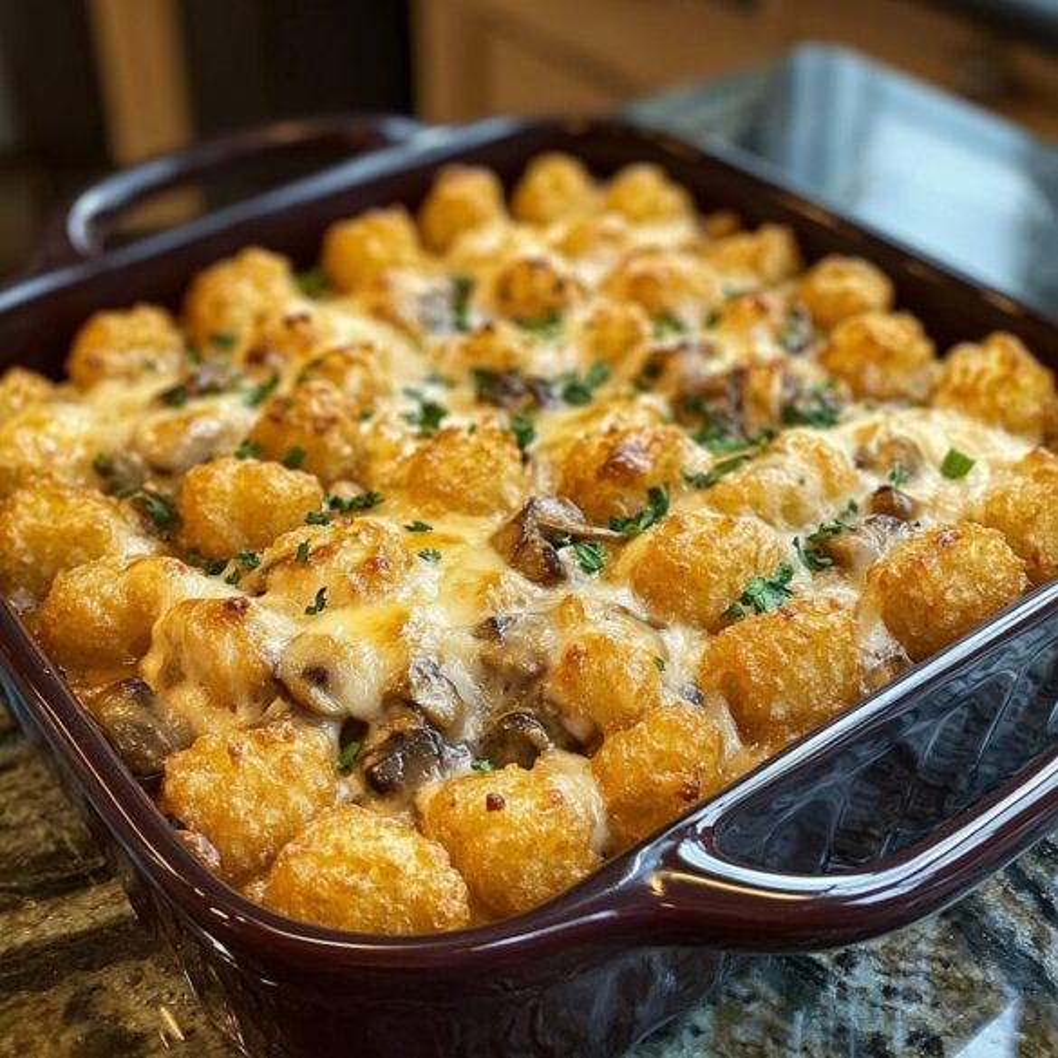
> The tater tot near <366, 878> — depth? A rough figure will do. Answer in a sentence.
The distance from the camera to the tater tot near <366, 878> is 15 inches.
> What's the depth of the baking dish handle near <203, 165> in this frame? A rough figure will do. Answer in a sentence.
Along the camera's viewing axis, the baking dish handle near <203, 165> is 23 inches out.
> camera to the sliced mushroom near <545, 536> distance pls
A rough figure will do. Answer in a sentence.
The camera sees the sliced mushroom near <545, 536> at a depth of 17 inches.
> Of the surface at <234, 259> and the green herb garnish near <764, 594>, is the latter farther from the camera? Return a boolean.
false
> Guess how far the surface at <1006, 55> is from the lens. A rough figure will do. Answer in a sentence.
In camera coordinates, the surface at <1006, 55> has a depth of 30 inches.
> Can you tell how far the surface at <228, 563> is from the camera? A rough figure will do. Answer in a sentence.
The distance between the lens and the surface at <228, 563> is 18 inches.
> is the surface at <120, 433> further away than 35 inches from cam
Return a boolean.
false
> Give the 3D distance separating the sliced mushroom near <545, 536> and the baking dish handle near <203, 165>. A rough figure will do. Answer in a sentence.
The distance from the sliced mushroom near <545, 536> to the baking dish handle near <203, 165> is 7 inches.
